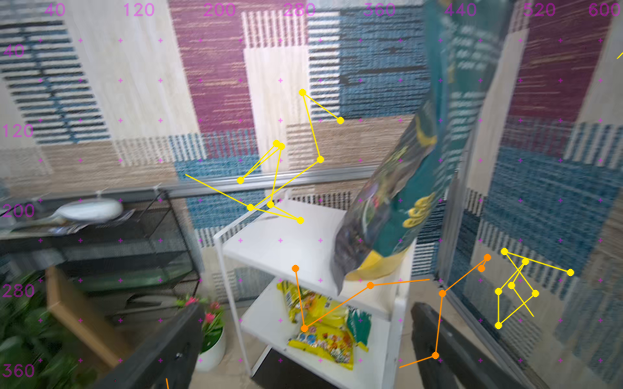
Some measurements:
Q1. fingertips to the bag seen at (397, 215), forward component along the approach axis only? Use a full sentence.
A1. Looking down the gripper's axis, the fingertips are behind the bag seen at (397, 215) by 102 mm.

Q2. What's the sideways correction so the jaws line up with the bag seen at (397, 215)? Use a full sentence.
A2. Compared with the fingertips, the bag seen at (397, 215) sits off to the side by 77 mm to the right.

